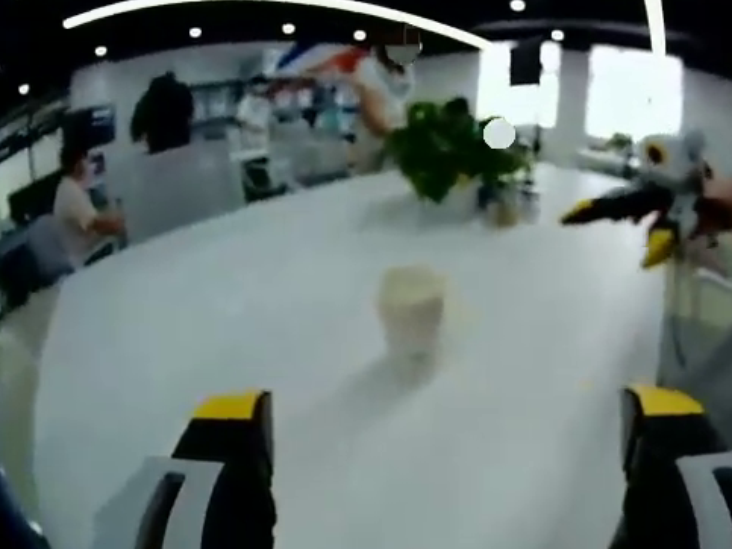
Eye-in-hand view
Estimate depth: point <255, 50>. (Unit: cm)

About 394.5cm

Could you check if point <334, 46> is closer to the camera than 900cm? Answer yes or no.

Yes

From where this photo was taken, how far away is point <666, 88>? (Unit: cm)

About 259.1cm

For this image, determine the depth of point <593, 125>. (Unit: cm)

About 379.6cm

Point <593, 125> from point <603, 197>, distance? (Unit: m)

About 5.296m

